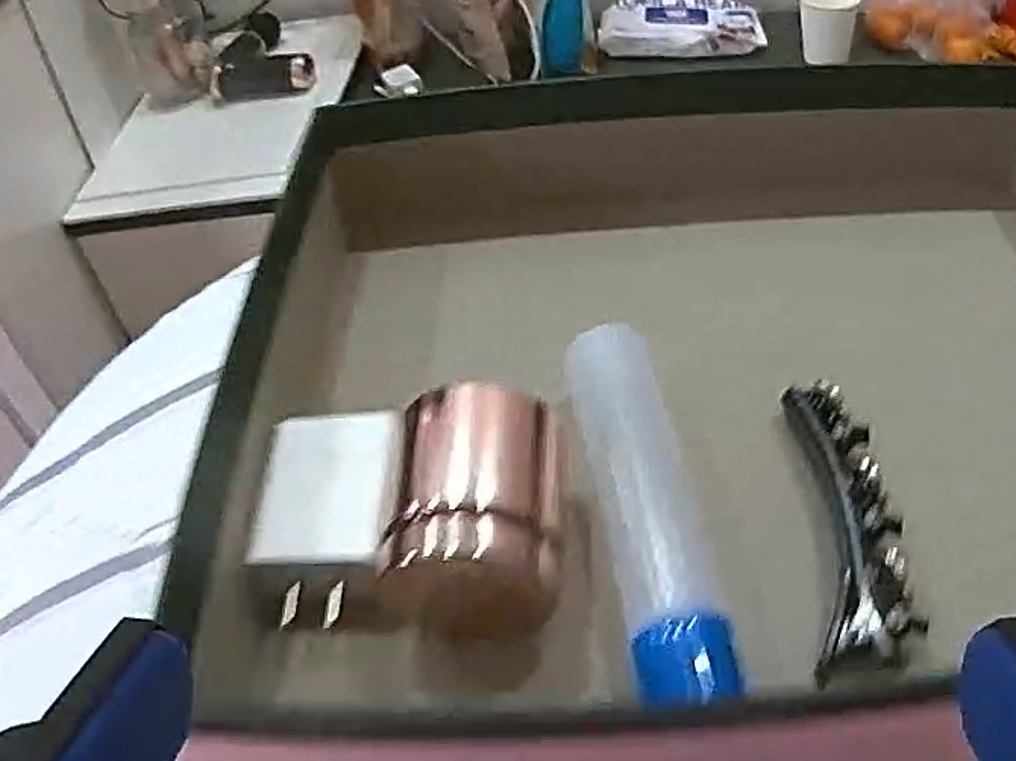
Could you tell me how long the copper cylinder is in the real world?
a: 1.6 in b: 2.6 in
b
How far away does the copper cylinder sit from the point where this was shot?
a: 8.4 in b: 17.2 in
a
Tell me the width of the copper cylinder in the real world.
a: 0.8 in b: 0.2 in c: 0.4 in d: 1.6 in
d
